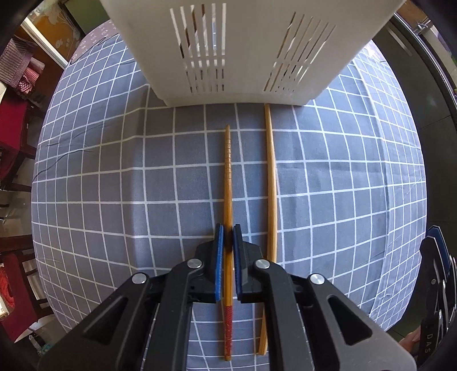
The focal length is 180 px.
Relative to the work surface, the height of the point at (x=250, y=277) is 5.4 cm.
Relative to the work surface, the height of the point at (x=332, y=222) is 0.0 cm.
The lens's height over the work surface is 13.1 cm.
